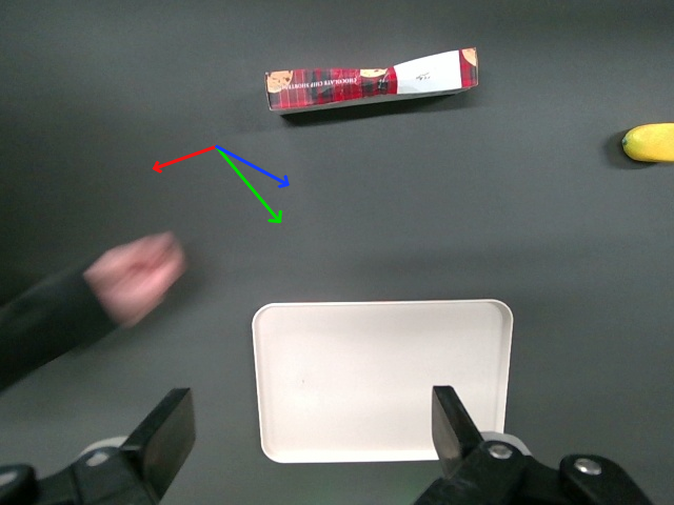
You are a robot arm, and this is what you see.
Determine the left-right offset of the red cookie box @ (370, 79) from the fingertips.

Roughly 4.7cm to the right for the red cookie box @ (370, 79).

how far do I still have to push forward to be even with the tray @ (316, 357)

Around 39.8cm to go.

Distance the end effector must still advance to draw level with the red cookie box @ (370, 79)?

Something like 32.2cm.

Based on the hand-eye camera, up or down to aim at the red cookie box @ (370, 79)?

Nudge it up.

